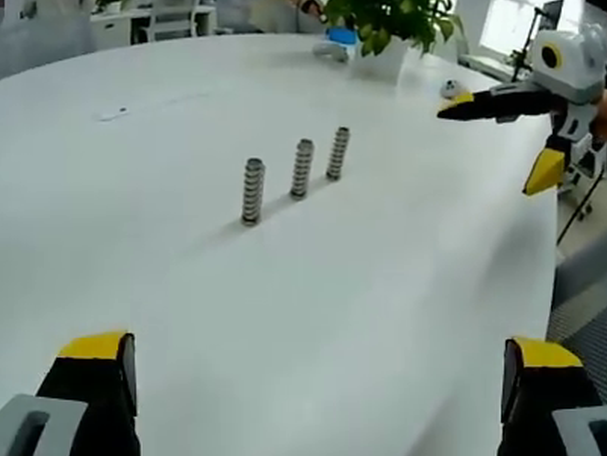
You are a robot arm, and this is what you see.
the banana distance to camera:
not in this picture
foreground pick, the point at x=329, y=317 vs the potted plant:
the point at x=329, y=317
